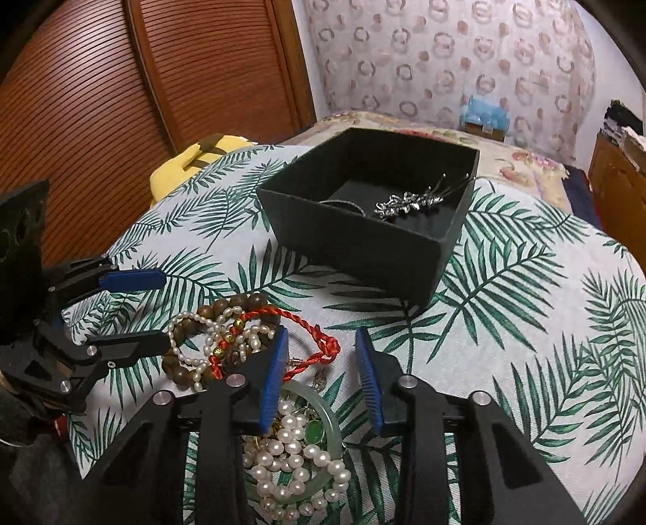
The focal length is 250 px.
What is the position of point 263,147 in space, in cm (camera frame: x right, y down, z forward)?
(-10.0, -21.1, 37.6)

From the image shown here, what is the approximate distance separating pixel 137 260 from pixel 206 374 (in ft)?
0.695

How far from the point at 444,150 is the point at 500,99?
6.253 feet

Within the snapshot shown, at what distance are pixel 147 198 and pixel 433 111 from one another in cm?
197.3

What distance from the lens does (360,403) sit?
0.377 ft

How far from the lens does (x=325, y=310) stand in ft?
0.513

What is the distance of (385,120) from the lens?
1145 mm

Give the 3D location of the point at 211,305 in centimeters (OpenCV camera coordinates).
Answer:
(-7.9, 2.3, 16.5)

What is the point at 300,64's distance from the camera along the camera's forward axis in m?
1.537

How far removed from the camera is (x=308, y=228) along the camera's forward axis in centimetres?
15.7

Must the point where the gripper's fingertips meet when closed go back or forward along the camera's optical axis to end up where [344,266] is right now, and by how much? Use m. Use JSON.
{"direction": "forward", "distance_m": 0.034}

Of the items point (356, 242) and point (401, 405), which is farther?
point (356, 242)

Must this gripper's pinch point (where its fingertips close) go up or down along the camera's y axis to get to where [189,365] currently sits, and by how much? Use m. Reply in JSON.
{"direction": "down", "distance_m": 0.026}

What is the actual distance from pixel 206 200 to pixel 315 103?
7.197 ft

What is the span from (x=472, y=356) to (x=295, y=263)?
138 millimetres

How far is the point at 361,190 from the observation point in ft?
0.760

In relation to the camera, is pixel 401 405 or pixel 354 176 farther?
pixel 354 176

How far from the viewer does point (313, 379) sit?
5.05 inches

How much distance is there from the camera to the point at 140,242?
271 millimetres

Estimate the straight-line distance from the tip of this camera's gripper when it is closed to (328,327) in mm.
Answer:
19

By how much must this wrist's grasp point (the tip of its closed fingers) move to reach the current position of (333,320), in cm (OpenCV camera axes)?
(0.6, -0.7, 2.1)

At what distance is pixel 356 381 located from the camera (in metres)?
0.123

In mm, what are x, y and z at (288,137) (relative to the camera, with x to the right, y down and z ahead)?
(-174, -707, 1165)

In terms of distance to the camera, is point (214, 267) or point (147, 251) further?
point (147, 251)

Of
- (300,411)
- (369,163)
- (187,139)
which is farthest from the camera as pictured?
(187,139)

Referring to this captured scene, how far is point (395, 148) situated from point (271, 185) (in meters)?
0.118

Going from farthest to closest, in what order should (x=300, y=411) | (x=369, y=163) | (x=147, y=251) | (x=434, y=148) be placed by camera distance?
(x=147, y=251) > (x=369, y=163) > (x=434, y=148) > (x=300, y=411)
